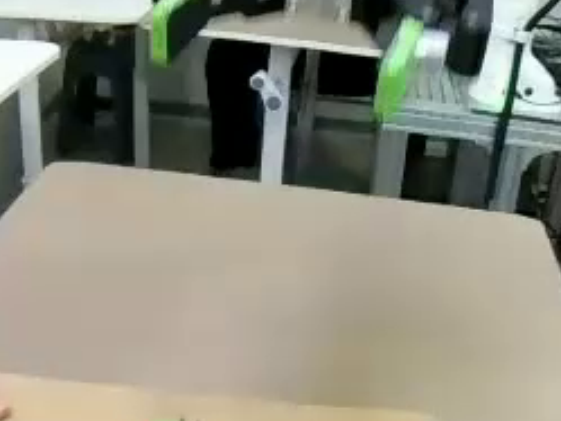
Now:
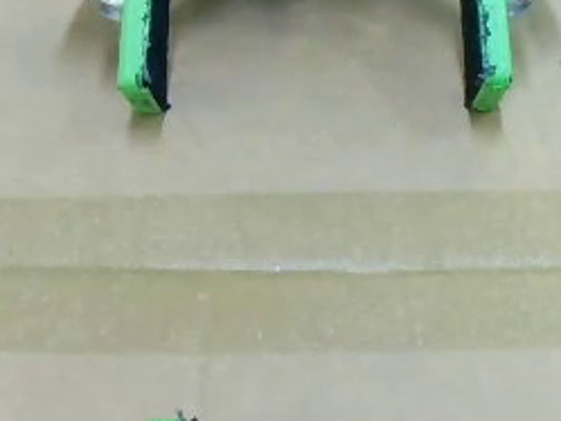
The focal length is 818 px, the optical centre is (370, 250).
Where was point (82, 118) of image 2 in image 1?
out of view
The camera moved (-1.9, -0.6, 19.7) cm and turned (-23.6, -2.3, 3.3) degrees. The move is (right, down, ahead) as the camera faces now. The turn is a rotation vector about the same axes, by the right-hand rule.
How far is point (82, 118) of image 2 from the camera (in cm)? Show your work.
Match in image 1: out of view, so can't triangulate
Depth ~ 21.6 cm
